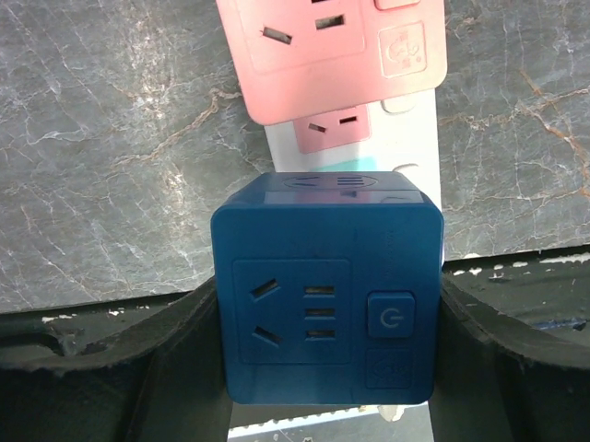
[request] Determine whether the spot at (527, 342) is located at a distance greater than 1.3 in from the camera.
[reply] Yes.
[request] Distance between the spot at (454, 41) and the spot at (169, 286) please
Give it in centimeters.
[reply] 20.5 cm.
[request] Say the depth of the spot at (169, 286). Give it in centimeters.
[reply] 24.0 cm.
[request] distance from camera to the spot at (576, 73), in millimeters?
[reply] 205 mm.
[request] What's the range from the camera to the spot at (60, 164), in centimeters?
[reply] 20.3 cm.
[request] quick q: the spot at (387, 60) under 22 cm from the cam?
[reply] Yes.
